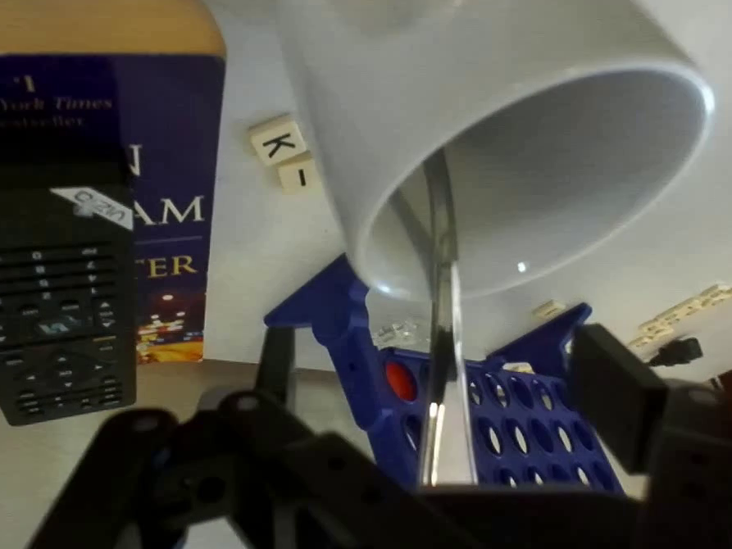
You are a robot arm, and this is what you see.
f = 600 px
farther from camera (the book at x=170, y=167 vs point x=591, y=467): point x=591, y=467
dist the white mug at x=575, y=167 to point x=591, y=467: 32 cm
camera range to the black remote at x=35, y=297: 18 cm
